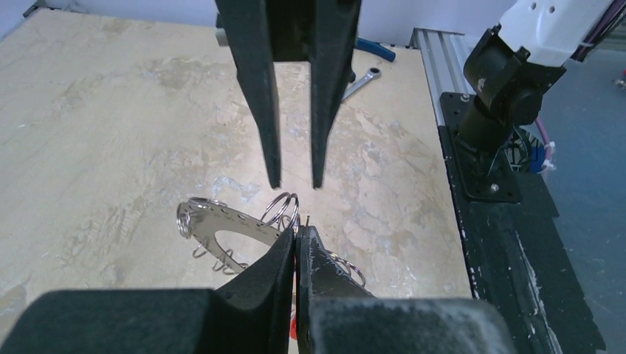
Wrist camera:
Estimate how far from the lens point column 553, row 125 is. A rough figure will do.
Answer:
The depth is 0.48m.
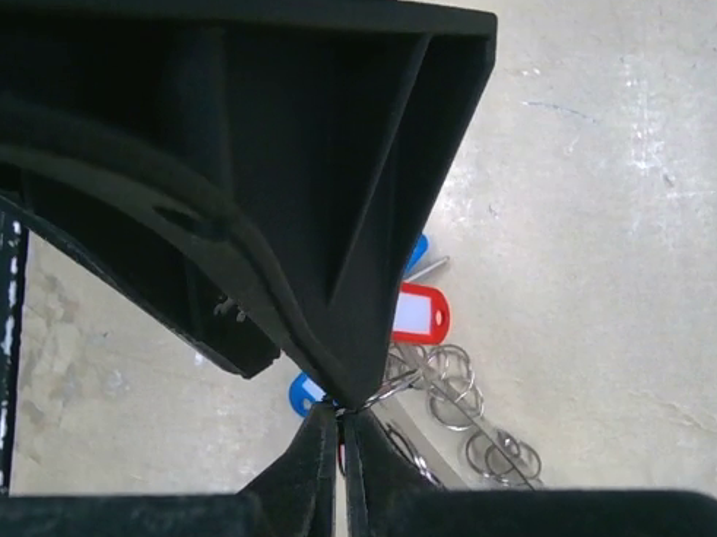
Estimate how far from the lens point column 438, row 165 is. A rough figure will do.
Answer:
The depth is 0.12m.
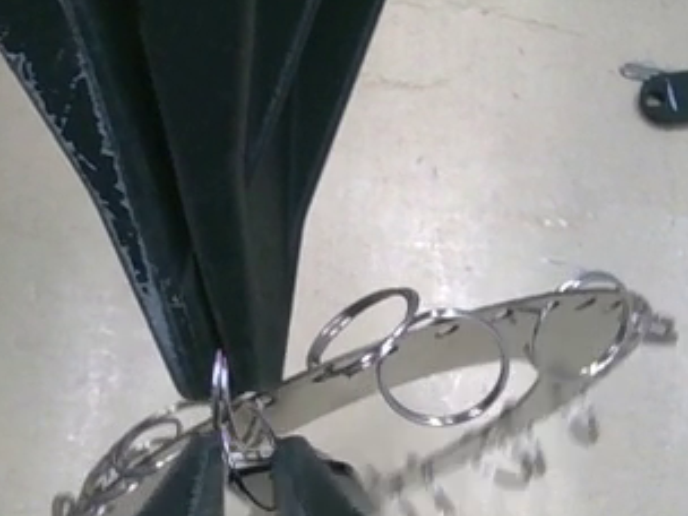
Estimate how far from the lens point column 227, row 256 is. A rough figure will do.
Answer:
The depth is 0.14m.
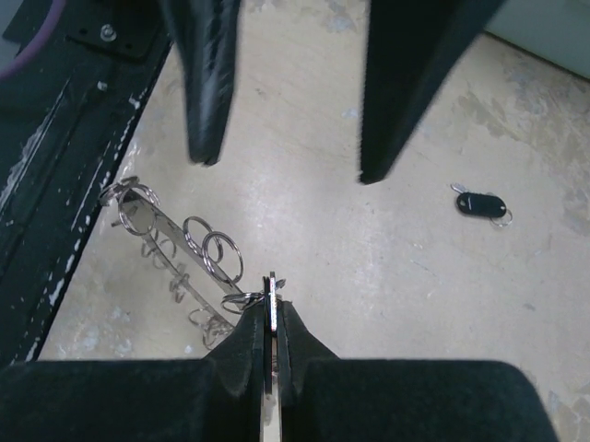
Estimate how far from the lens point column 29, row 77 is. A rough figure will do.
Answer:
The depth is 0.32m.
